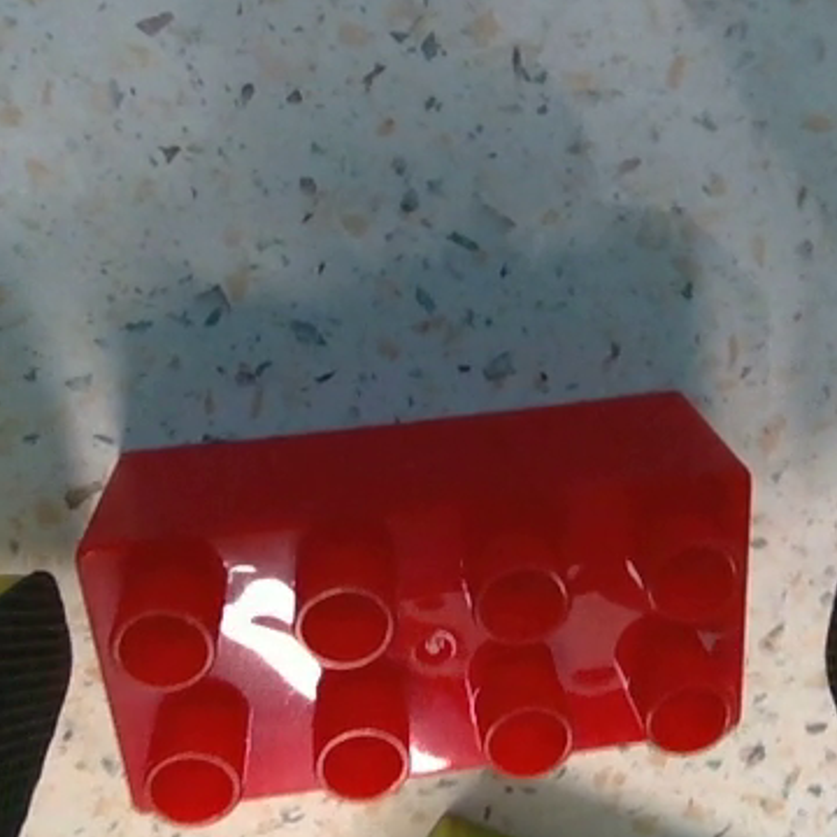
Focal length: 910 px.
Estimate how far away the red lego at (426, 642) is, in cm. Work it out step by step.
Physical size: about 3.6 cm
Edge pixels: (402, 425), (441, 773)
Size in pixels = sqrt((441 - 402)^2 + (773 - 425)^2) = 350 px
Depth = focal length * physical size / size in pixels = 910 * 3.6 / 350 = 9.4 cm
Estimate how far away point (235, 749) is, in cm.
8.7
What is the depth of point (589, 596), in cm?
8.9
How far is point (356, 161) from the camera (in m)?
0.09
